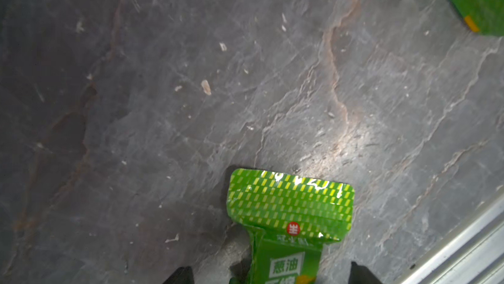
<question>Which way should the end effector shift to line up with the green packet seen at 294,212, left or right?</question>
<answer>right</answer>
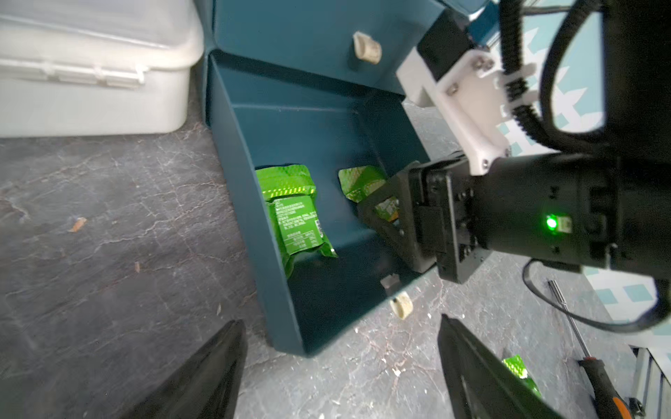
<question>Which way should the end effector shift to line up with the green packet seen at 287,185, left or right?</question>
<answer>left</answer>
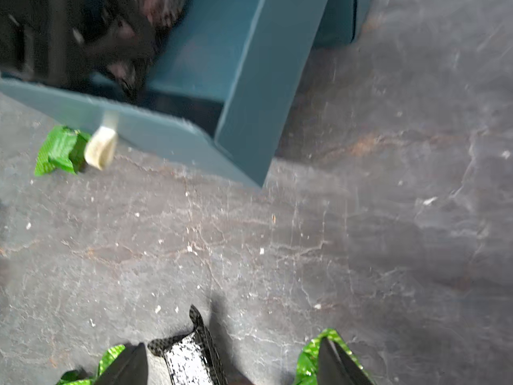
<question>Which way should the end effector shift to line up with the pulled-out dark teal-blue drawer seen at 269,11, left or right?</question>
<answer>right</answer>
